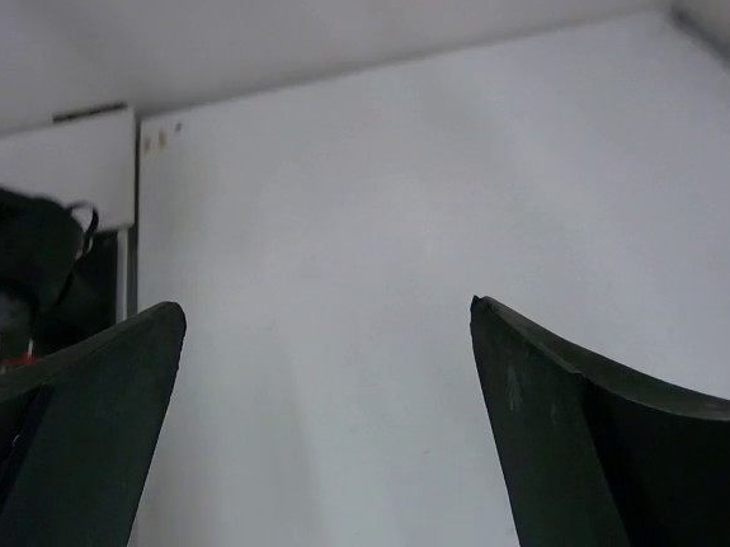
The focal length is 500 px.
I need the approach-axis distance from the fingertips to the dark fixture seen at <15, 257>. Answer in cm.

12.8

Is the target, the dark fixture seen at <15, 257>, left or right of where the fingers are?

left

